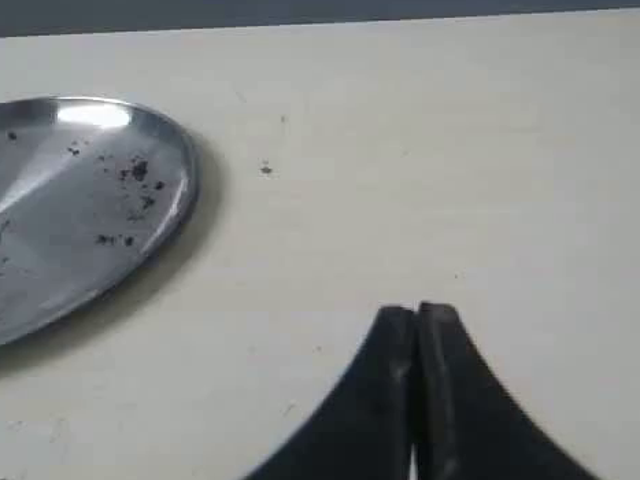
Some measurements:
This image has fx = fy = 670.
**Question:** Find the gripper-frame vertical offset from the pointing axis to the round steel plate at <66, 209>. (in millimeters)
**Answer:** down by 102

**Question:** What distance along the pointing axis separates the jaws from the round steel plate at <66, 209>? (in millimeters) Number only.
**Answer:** 302

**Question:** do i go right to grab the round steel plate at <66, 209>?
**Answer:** No.

